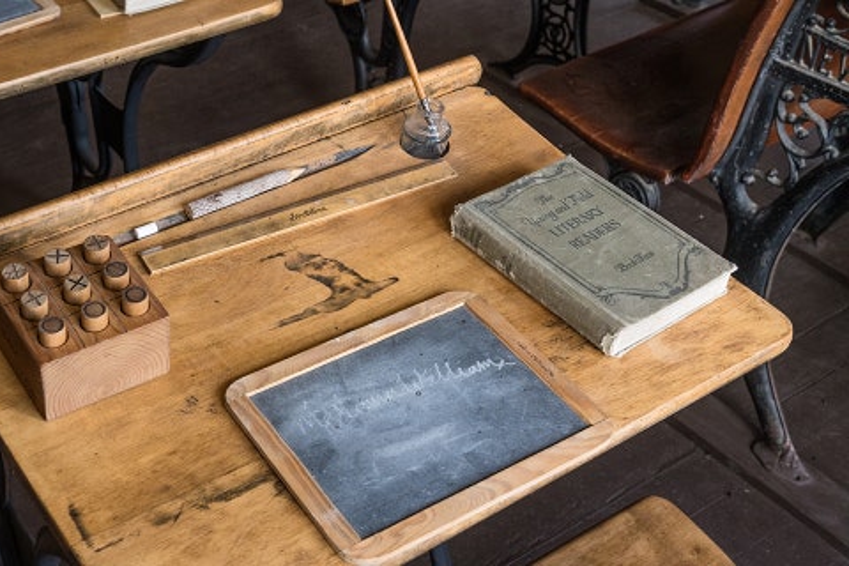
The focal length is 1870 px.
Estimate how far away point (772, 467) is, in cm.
231.6
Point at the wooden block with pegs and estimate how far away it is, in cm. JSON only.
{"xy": [76, 326], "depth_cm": 143.9}
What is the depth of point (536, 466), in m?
1.434
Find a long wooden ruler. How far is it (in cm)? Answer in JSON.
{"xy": [296, 214], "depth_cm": 165.4}
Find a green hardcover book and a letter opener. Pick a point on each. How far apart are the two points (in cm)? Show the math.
Green hardcover book: pixel (593, 253), depth ≈ 157.3 cm
Letter opener: pixel (237, 195), depth ≈ 166.9 cm
Gap across the image ≈ 30.7 cm
Depth gap = 166.9 − 157.3 = 9.6 cm
Distance = √(gap across the image² + depth gap²) = √(30.7² + 9.6²) = 32.2 cm
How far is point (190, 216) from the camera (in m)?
1.652
